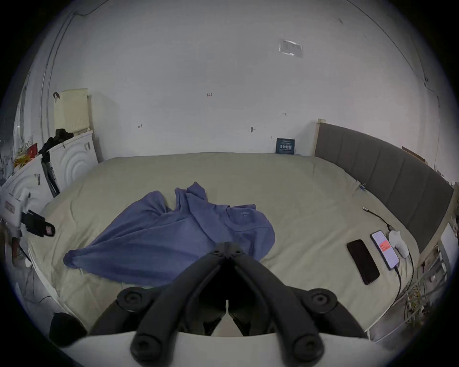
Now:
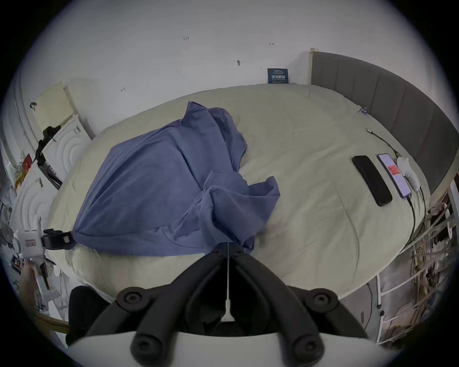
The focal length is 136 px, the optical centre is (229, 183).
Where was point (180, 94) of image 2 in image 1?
[193, 149]
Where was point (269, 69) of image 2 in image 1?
[278, 139]
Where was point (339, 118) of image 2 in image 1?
[339, 200]
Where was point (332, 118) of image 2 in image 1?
[333, 201]
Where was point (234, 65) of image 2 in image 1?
[247, 131]
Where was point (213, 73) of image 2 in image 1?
[226, 136]
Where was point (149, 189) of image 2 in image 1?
[162, 265]
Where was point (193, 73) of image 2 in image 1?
[208, 132]
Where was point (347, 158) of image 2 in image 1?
[343, 245]
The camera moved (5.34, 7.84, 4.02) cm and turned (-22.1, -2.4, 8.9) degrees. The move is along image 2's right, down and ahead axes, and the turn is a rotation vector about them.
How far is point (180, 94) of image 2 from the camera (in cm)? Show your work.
Match in image 1: (193, 149)
Lens distortion: too large to triangulate
Depth by eye ≈ 89.0 cm
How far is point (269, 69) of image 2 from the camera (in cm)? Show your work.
Match in image 1: (278, 139)
Lens distortion: too large to triangulate
Depth by eye ≈ 78.8 cm
